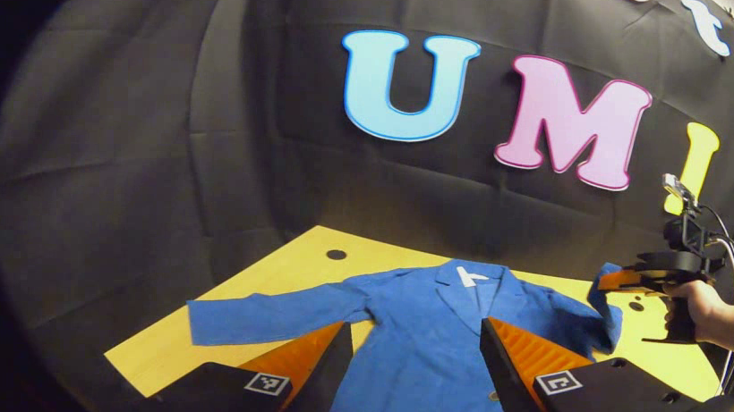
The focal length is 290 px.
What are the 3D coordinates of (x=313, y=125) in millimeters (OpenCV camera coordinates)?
(-137, -223, 675)

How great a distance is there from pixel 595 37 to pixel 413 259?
733 mm

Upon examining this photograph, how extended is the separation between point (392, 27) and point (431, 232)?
0.563 meters

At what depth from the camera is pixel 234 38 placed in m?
0.611

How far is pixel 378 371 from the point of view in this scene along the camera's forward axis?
0.321 meters

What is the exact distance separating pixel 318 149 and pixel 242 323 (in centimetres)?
48.7

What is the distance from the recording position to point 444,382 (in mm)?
300

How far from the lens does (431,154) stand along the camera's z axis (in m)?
0.615

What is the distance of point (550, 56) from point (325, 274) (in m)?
0.696

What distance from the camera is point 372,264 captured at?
0.628 meters

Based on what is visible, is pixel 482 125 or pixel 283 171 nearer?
pixel 482 125

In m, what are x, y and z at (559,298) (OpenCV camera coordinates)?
(0.382, 0.222, 0.458)

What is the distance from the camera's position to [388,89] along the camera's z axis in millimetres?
572

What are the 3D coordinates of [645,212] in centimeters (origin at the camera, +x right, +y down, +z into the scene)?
(64.9, 2.2, 43.4)

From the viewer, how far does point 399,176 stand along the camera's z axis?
66.1 cm

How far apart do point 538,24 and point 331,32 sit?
46.2 cm

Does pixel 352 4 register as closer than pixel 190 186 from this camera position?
Yes

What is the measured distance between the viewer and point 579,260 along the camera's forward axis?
0.582 metres

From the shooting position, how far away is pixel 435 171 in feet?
2.059

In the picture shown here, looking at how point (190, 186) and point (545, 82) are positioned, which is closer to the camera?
point (545, 82)
